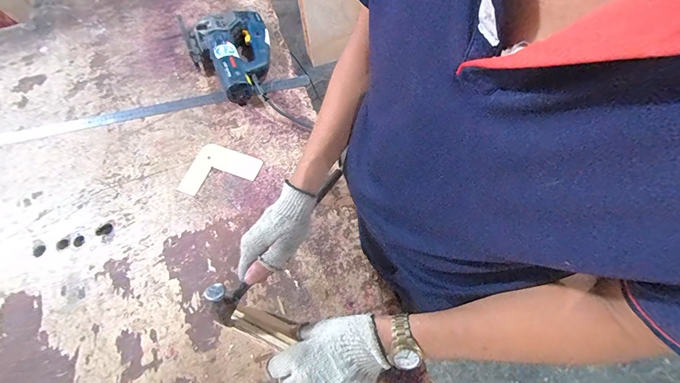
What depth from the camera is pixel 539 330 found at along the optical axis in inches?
12.10

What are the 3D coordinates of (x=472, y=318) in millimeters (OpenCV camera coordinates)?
(139, 134, 339)

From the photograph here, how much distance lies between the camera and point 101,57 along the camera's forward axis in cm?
80.7

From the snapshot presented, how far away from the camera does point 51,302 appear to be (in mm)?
580

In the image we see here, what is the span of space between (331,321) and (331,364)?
0.050 metres

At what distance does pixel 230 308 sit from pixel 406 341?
0.202 metres

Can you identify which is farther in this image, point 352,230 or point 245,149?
point 245,149

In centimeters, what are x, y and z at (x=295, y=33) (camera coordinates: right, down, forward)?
(-24.6, -87.7, 178.1)

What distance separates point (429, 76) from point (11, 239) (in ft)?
2.746

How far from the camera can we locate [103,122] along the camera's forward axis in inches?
28.09

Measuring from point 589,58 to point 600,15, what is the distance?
0.016m

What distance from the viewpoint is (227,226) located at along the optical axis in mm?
630

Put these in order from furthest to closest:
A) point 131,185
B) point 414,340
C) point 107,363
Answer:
point 131,185
point 107,363
point 414,340

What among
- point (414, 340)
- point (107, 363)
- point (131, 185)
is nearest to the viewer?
point (414, 340)

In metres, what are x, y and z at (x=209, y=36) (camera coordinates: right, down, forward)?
(-0.293, -0.349, 0.723)

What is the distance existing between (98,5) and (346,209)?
36.07 inches

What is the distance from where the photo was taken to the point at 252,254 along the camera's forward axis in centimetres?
40.7

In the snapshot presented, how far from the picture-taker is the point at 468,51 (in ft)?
0.669

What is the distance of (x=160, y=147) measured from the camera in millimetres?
700

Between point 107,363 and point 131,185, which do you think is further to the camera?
point 131,185

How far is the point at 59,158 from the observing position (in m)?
0.687

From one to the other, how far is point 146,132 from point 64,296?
0.355 metres

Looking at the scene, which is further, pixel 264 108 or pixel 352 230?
pixel 264 108
